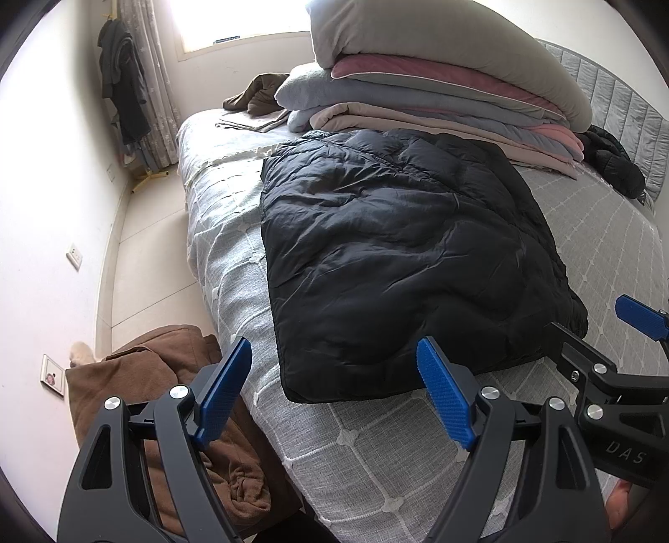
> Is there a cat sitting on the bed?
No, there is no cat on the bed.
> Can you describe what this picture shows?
Black grippers with blue pads reach toward a bed where a dark, puffy item lies spread out in front of a stack of folded bedding and a pillow.
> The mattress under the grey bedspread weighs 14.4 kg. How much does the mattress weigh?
14.4 kg
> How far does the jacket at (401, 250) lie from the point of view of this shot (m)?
0.168 m
